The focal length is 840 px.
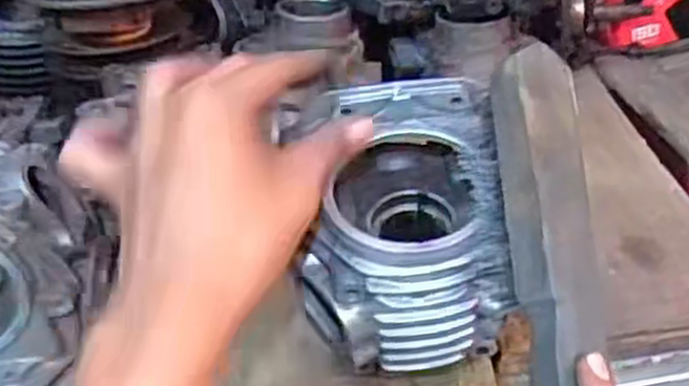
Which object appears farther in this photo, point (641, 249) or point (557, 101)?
point (641, 249)

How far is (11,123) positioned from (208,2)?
0.21 meters

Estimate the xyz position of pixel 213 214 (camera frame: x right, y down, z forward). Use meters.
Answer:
(-0.052, 0.008, 0.341)

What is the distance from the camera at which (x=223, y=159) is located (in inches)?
13.73

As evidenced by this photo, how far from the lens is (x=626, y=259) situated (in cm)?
51.6

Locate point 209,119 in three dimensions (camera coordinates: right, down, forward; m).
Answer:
(-0.055, -0.030, 0.350)

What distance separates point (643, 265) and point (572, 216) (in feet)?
0.60

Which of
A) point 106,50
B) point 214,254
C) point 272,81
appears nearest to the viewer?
point 214,254

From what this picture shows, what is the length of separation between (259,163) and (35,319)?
0.20 metres

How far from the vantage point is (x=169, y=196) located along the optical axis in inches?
13.45

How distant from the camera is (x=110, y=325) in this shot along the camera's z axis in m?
0.33

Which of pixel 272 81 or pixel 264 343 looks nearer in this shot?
pixel 272 81

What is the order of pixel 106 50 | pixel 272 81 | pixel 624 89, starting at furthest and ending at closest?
pixel 624 89
pixel 106 50
pixel 272 81

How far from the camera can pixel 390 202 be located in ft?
1.44

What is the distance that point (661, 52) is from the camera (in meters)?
0.81

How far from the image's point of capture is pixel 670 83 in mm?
734

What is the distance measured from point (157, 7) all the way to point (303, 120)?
314 millimetres

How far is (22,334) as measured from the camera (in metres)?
0.48

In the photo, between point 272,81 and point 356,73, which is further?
point 356,73

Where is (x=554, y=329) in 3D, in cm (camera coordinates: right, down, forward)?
(8.4, 5.5, 33.2)

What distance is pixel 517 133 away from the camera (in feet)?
1.18

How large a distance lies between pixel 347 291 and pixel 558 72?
0.14 metres

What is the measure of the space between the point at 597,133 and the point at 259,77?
40.6cm
